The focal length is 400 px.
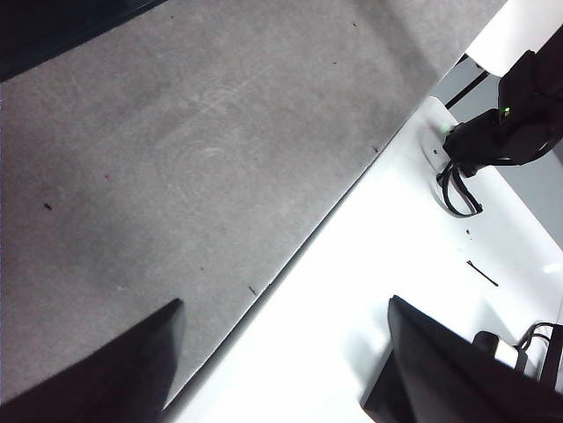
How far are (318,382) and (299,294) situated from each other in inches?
2.86

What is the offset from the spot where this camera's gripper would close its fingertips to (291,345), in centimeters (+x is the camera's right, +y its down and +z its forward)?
(0.2, 8.0, 20.6)

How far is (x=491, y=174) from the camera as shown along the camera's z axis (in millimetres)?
544

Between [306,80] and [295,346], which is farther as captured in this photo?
[306,80]

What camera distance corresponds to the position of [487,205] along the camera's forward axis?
0.520 meters

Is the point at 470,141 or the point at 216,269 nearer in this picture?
the point at 216,269

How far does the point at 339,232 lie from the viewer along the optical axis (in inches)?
15.26

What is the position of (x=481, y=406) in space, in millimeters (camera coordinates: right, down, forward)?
(35, 35, 72)

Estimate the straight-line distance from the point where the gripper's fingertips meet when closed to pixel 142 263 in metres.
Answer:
0.194

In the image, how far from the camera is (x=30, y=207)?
0.853 feet

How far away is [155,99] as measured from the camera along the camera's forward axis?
32.5cm

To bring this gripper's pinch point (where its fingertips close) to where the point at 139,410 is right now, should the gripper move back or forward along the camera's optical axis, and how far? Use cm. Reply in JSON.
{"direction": "back", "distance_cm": 3.1}

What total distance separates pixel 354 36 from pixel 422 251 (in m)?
0.265

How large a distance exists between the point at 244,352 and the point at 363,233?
169 millimetres

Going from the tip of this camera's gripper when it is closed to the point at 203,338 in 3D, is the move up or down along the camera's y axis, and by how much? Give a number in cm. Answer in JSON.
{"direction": "down", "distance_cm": 6.3}

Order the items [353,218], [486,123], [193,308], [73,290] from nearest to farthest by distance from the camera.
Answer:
[73,290]
[193,308]
[353,218]
[486,123]

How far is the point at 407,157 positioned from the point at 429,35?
21.4 centimetres

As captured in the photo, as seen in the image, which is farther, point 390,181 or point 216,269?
point 390,181

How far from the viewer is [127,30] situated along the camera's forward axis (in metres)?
0.329

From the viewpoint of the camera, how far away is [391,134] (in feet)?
1.525

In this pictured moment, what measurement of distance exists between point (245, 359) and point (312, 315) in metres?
0.071

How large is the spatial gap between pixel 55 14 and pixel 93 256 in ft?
0.613

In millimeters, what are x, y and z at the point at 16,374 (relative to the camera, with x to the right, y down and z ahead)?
(-160, 95, 234)

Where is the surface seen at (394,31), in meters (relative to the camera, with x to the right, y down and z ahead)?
(0.138, -0.235, 0.523)

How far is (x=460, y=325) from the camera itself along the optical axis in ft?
1.434

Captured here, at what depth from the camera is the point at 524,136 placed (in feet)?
1.289

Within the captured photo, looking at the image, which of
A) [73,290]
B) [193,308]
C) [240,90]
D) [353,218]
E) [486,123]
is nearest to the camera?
[73,290]
